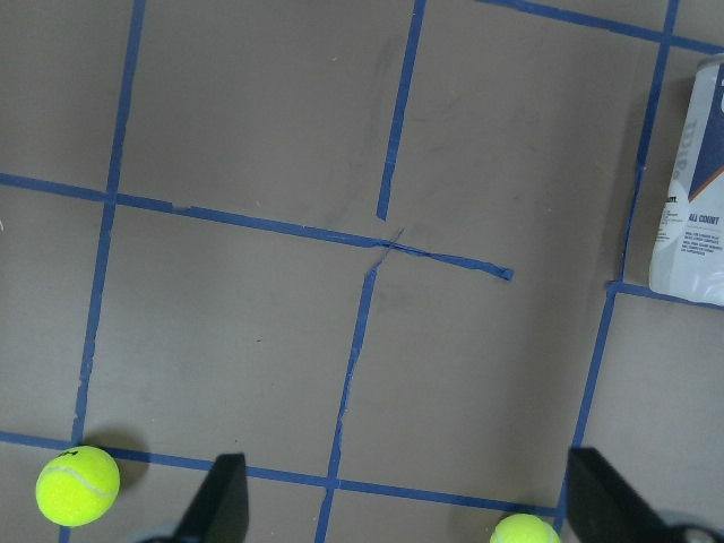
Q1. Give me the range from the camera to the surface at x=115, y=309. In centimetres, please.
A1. 48.3 cm

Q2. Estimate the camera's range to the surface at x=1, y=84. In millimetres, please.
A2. 456 mm

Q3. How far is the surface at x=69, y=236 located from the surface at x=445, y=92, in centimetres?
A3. 36.6 cm

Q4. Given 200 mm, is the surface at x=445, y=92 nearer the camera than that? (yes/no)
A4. no

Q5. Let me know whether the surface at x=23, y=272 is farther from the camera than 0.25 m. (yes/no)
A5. yes

